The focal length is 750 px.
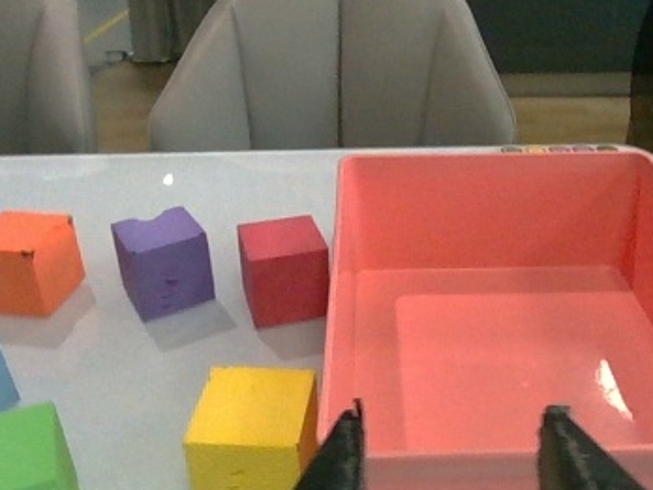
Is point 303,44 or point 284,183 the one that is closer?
point 284,183

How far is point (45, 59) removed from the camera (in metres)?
0.999

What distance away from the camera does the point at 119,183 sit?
0.834 m

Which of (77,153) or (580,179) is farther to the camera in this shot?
(77,153)

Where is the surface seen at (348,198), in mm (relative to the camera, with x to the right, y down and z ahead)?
(16, -34, 541)

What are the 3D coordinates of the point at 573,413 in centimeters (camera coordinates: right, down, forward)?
(15.9, 10.9, 47.4)

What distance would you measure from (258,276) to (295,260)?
3.0 cm

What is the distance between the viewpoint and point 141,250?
554 millimetres

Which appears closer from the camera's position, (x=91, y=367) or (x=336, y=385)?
(x=336, y=385)

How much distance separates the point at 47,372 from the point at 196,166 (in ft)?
1.230

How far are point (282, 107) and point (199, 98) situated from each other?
0.128m

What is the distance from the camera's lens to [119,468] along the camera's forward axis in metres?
0.454

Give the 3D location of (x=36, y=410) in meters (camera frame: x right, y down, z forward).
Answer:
(-0.152, 0.087, 0.396)

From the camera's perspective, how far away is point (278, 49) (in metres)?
1.005

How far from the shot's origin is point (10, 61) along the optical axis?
40.54 inches

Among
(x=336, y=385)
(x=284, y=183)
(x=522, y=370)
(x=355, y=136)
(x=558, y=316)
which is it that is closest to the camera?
(x=336, y=385)

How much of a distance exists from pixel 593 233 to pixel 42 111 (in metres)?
0.732

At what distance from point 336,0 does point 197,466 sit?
765 mm

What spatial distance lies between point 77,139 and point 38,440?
0.672 meters

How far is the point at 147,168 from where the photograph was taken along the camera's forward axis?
0.868 meters

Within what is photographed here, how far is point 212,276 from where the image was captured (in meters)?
0.596

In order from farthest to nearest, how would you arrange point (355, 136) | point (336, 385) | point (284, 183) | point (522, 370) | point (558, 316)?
point (355, 136), point (284, 183), point (558, 316), point (522, 370), point (336, 385)

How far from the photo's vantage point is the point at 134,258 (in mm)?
554
